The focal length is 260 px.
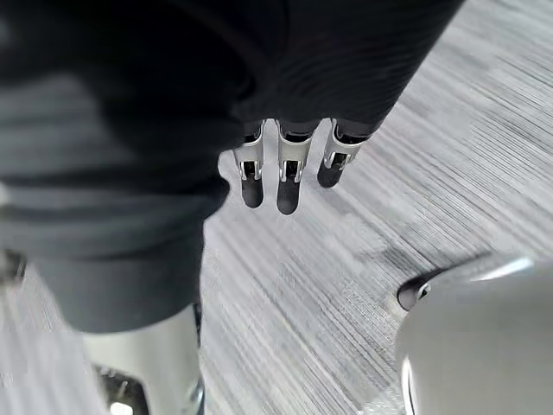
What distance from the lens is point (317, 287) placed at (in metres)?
0.565

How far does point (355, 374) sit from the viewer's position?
1.674ft

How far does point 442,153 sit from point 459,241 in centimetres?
17.6

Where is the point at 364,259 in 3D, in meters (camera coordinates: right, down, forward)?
(0.198, 0.089, 0.540)

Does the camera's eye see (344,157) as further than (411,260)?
No

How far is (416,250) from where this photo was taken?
0.506m

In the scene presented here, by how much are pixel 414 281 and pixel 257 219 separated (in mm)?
362

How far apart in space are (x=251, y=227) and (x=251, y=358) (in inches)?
11.91

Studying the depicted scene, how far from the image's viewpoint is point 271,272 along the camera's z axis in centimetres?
61.1

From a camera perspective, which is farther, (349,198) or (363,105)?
(349,198)

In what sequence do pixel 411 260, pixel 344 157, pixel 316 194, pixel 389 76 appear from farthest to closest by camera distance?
pixel 316 194, pixel 411 260, pixel 344 157, pixel 389 76

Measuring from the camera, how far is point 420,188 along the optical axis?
52.2 centimetres

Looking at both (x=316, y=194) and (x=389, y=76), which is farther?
(x=316, y=194)

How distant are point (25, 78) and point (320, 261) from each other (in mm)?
572

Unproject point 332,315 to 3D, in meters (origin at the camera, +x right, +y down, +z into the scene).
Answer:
(0.133, 0.206, 0.545)

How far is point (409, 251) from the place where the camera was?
20.09 inches

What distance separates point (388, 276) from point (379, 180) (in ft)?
0.652

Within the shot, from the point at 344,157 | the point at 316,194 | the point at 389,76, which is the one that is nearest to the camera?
the point at 389,76

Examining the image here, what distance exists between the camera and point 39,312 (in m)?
0.968

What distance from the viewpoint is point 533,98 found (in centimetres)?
46.5

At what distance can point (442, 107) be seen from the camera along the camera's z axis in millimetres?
521

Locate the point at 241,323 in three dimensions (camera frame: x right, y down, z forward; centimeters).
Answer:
(-6.5, 25.5, 62.1)

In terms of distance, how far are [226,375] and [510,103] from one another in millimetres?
818
